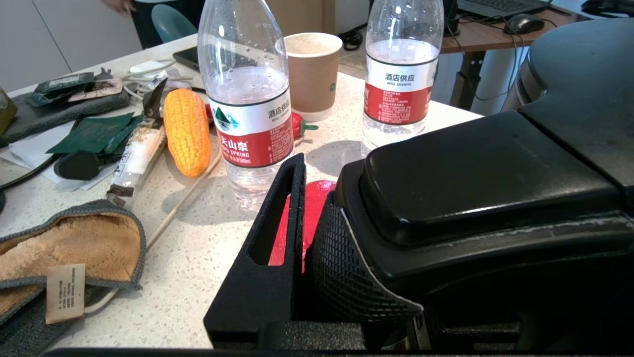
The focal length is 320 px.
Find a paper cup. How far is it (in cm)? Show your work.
Pixel: (312, 75)
Edges: (312, 32), (321, 120)
Span in pixels = √((321 - 312)² + (120 - 32)²) = 88 px
Actual span ≈ 11.2 cm
Depth = focal length × actual span / span in pixels = 320 × 11.2 / 88 = 40.7 cm
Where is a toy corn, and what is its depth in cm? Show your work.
Pixel: (186, 131)
Edges: (166, 136), (209, 128)
Span in pixels = √((209 - 166)² + (136 - 128)²) = 44 px
Actual span ≈ 4.5 cm
Depth = focal length × actual span / span in pixels = 320 × 4.5 / 44 = 32.7 cm
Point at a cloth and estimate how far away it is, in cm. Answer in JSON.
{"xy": [64, 253], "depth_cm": 22.5}
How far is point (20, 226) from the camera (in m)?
0.298
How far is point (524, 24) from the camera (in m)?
0.878
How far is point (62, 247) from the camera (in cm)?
22.8
